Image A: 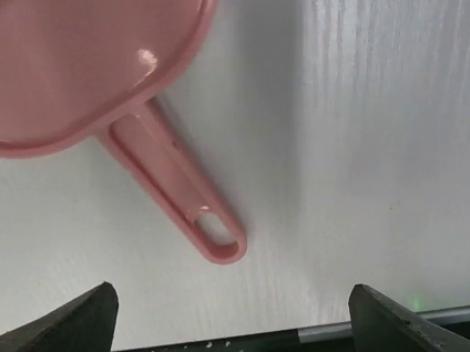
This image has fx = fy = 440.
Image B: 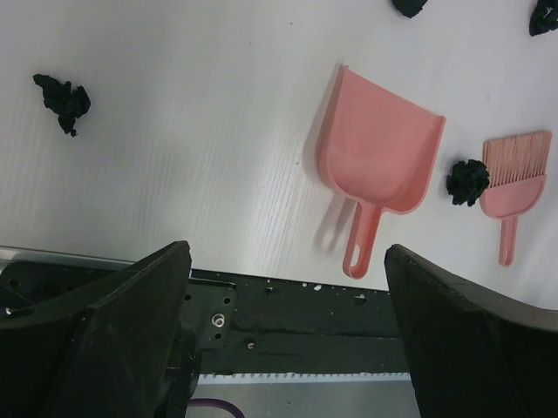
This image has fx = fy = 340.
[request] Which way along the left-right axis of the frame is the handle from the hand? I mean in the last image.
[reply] right
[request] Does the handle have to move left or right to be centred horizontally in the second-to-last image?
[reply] right
